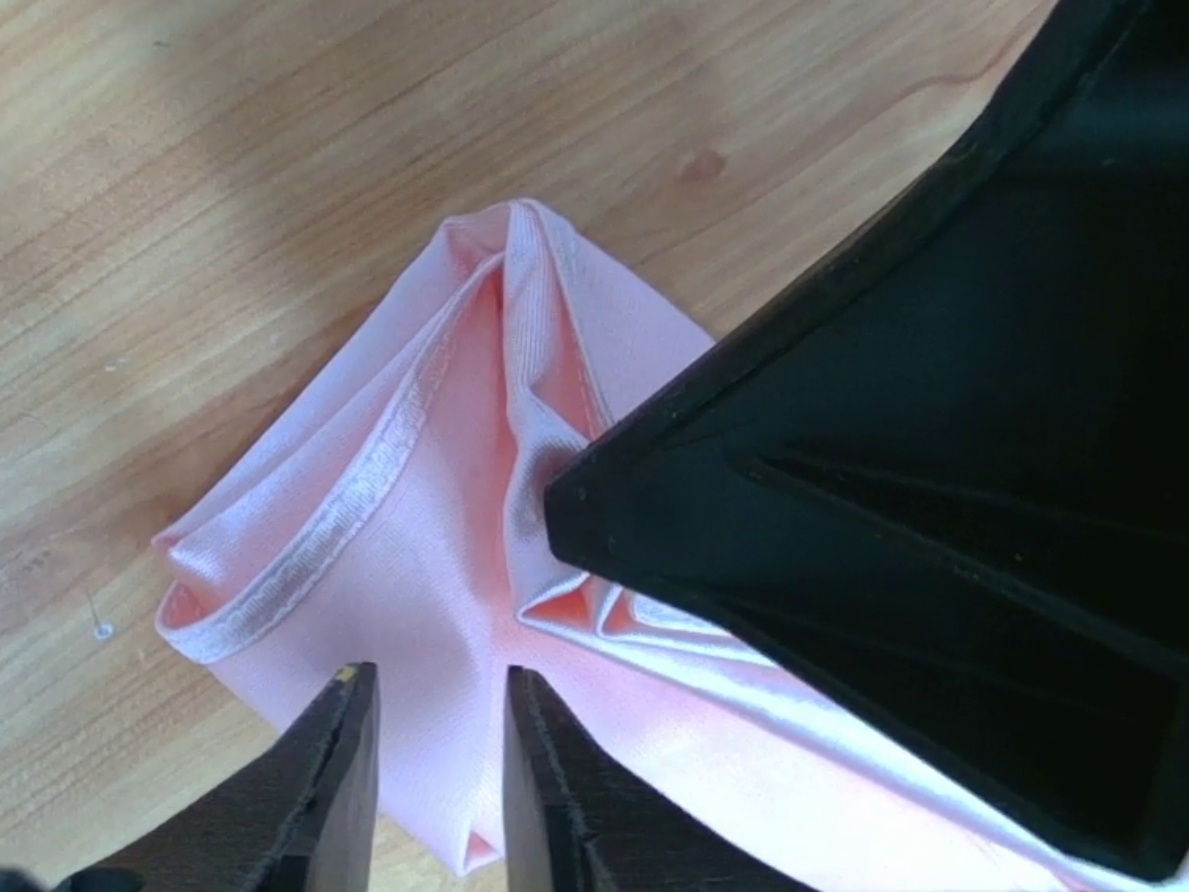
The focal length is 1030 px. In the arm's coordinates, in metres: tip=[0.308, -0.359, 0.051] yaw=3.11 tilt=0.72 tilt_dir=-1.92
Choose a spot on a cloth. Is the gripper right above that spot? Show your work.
Cloth: pixel (357, 552)
Spot straight below the gripper: (402, 647)
Offset right in the picture ≈ -0.008 m
Offset up in the picture ≈ 0.017 m
Picture right, in the arm's axes = (cos(yaw), sin(yaw)) = (cos(3.11), sin(3.11)) = (-1.000, 0.032)
Picture up, in the arm's axes = (-sin(yaw), cos(yaw)) = (-0.032, -1.000)
Move = offset right × picture right + offset up × picture up = -0.008 × (-1.000, 0.032) + 0.017 × (-0.032, -1.000) = (0.007, -0.017) m
Goal = tip + move = (0.308, -0.359) + (0.007, -0.017) = (0.315, -0.376) m
Length of the move = √(0.007² + (-0.017)²) = 0.018 m
Lined up (within 0.02 m)? 0.018 < 0.02, so yes
